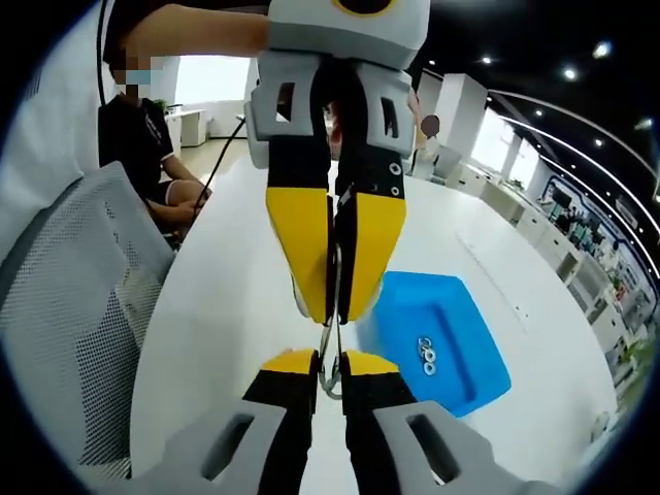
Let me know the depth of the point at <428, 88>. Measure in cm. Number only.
330
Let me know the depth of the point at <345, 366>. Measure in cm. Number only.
9
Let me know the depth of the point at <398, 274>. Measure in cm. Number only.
23
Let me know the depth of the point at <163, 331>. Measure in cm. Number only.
16
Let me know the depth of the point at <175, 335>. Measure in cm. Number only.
17
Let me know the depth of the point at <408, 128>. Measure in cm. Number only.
8
